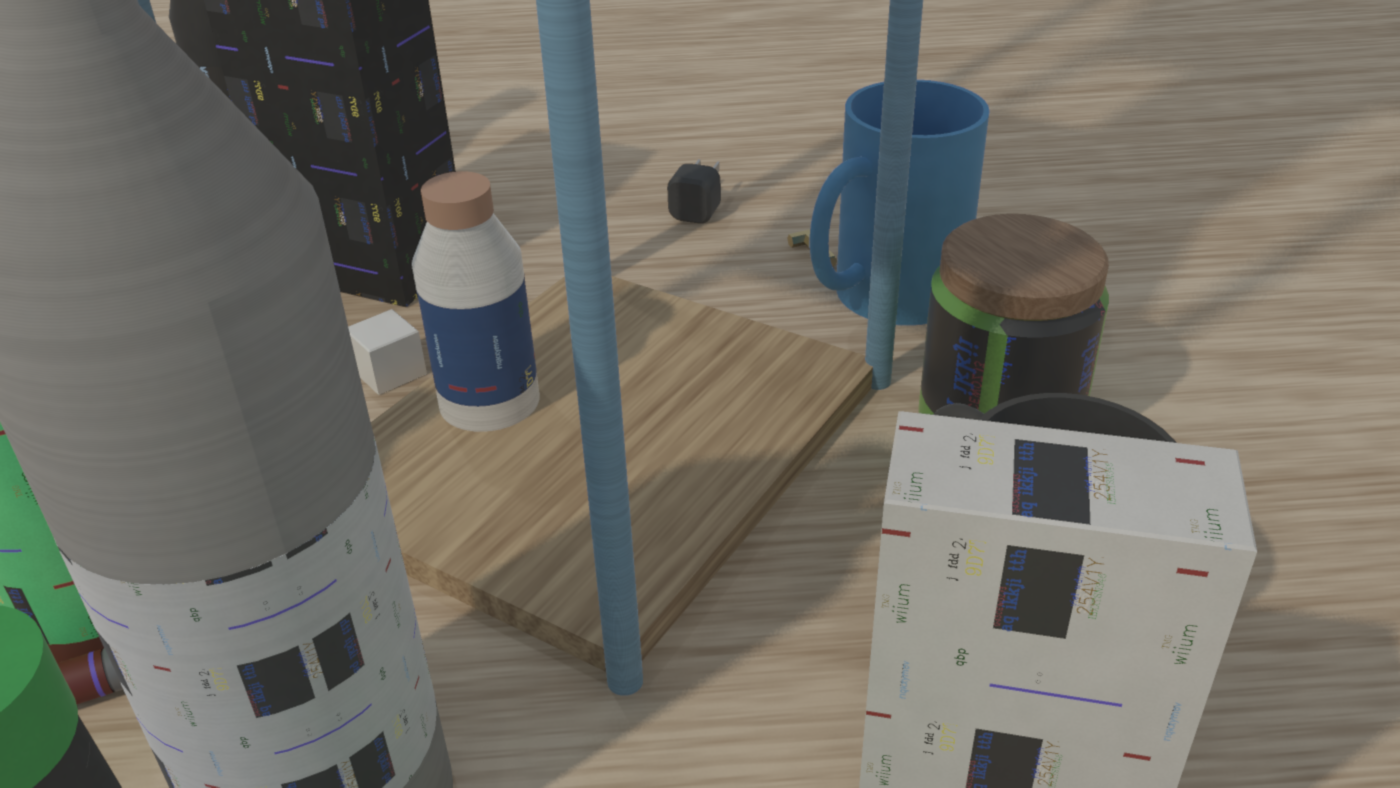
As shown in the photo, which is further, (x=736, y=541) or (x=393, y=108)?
(x=393, y=108)

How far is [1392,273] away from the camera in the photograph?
708 mm

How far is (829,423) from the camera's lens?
1.945 feet

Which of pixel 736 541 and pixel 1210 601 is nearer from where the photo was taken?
pixel 1210 601

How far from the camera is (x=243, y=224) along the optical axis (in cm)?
28.1

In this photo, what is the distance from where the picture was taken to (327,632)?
343 mm

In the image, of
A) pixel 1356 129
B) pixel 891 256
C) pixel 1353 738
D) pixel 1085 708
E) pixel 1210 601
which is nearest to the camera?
pixel 1210 601

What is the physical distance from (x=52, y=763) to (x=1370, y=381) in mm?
622

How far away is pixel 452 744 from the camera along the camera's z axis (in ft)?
1.506

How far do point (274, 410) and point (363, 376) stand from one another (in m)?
0.352

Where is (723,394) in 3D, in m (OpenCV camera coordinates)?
(0.012, 0.000, 0.607)

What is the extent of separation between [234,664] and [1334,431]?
0.509 meters

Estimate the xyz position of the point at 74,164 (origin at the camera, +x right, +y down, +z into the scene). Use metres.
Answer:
(-0.133, -0.049, 0.261)

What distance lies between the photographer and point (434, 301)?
54.8 centimetres

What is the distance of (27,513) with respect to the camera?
1.461 feet

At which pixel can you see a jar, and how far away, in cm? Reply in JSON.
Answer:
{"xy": [1013, 312], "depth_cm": 52.5}

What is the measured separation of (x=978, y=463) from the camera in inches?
12.73

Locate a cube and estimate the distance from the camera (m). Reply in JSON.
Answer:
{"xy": [387, 351], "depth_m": 0.627}

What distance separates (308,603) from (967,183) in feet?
1.388
